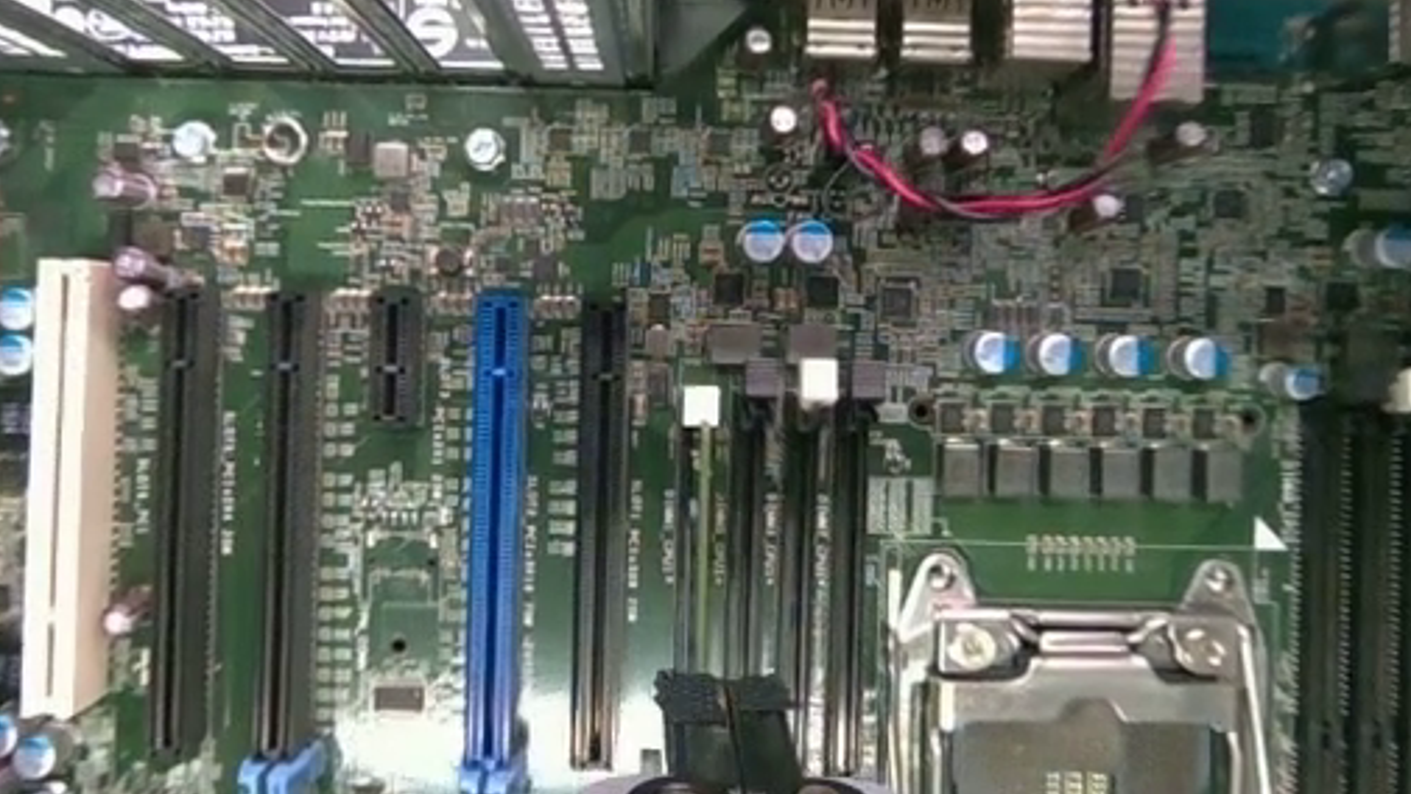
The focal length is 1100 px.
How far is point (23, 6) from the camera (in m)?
0.178
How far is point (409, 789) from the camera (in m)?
0.217
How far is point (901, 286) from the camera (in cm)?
22.0
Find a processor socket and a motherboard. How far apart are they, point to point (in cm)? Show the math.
Processor socket: at (1110, 717), depth ≈ 21.6 cm
Motherboard: at (495, 409), depth ≈ 21.1 cm
Offset across the image ≈ 13.5 cm
Depth offset = 21.6 - 21.1 = 0.5 cm
Total distance = √(offset across the image² + depth offset²) = √(13.5² + 0.5²) = 13.5 cm
